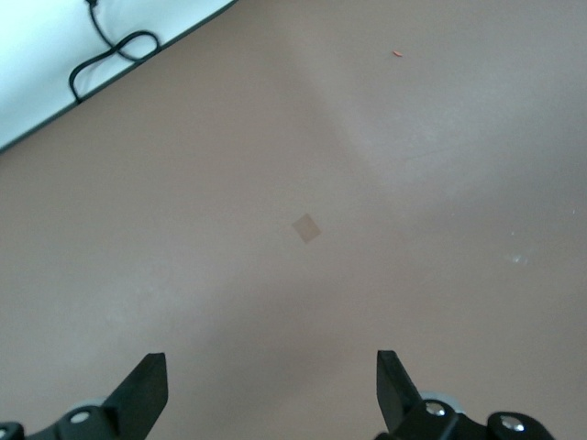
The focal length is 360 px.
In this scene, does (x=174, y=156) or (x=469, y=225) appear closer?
(x=469, y=225)

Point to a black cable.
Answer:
(114,49)

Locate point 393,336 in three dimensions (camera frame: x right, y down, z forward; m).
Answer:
(0.116, 0.135, 0.423)

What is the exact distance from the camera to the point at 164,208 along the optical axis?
447mm

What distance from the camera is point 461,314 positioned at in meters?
0.415

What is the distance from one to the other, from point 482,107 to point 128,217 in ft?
1.478

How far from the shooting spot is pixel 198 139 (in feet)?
1.448

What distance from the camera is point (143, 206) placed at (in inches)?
17.70

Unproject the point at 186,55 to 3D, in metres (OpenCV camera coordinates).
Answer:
(-0.137, -0.210, 0.441)

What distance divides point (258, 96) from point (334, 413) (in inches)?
15.69

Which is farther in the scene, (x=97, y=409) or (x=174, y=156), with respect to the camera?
(x=174, y=156)

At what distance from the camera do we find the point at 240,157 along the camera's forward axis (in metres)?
0.437

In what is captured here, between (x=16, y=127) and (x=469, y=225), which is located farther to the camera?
(x=16, y=127)

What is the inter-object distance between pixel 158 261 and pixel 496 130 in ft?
1.435

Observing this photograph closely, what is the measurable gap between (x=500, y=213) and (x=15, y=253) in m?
0.615

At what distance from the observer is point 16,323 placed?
0.468 metres

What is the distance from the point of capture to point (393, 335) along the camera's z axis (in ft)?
1.388

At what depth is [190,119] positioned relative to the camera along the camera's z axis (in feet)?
1.449
